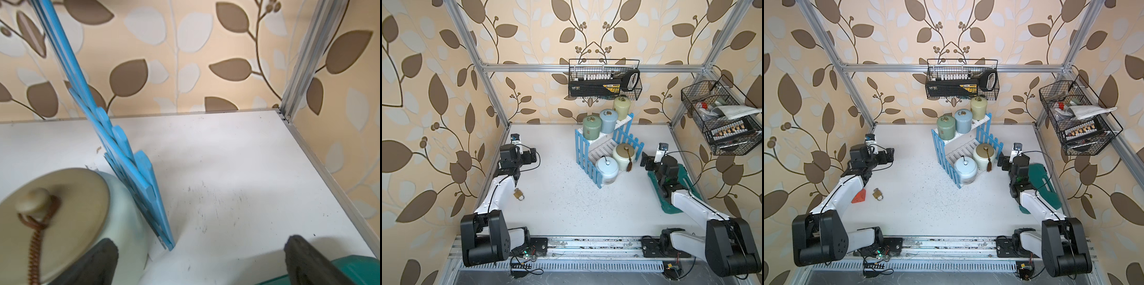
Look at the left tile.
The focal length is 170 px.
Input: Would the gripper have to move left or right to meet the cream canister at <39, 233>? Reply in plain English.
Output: To bring the tool in line with the cream canister at <39, 233>, nudge it left.
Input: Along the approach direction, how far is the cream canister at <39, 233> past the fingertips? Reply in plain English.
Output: The forward distance from the fingertips along the gripper's pointing direction to the cream canister at <39, 233> is 0.029 m.
